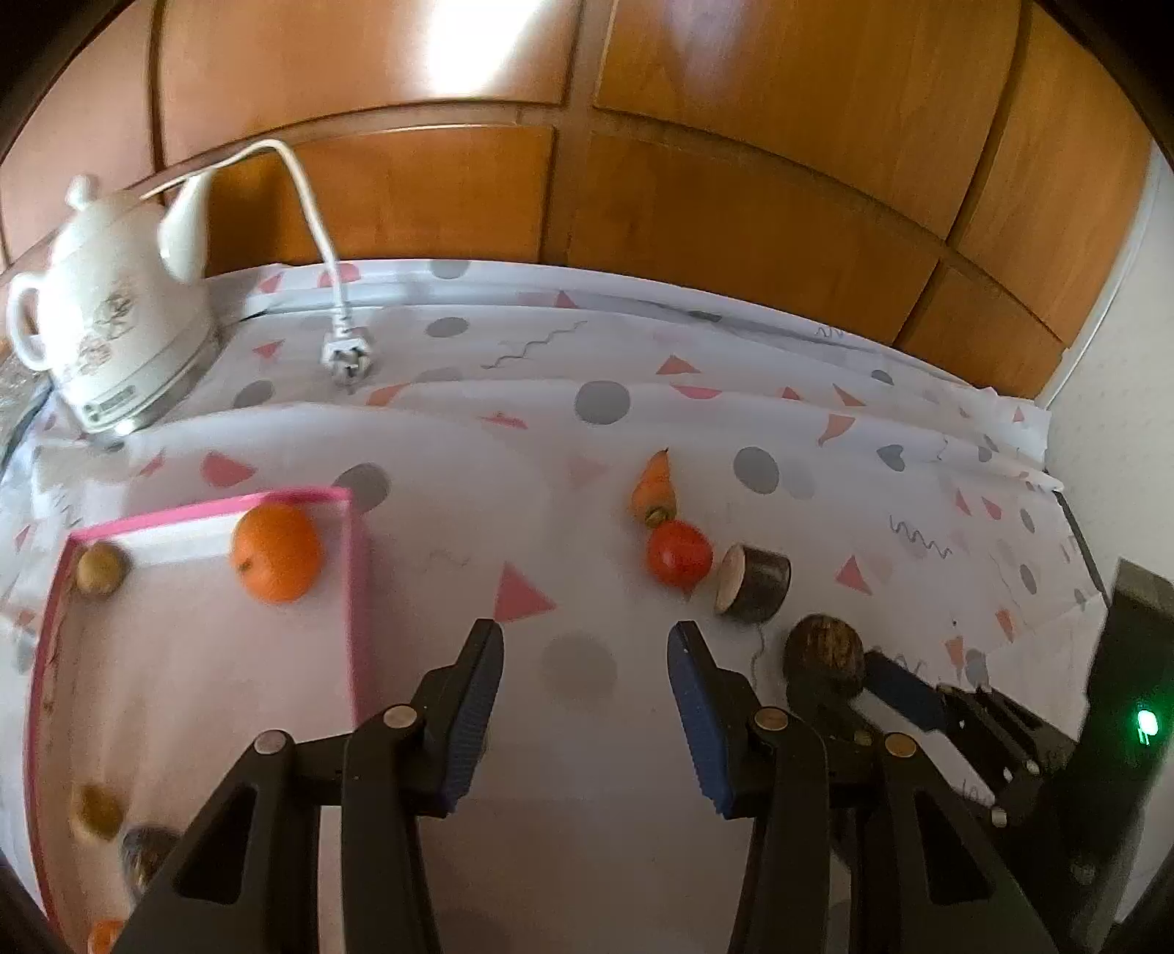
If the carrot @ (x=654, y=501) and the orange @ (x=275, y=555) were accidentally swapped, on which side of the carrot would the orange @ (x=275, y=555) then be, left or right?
right
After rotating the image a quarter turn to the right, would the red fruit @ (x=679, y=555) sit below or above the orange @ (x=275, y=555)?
below
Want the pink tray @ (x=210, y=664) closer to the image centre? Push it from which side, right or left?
left
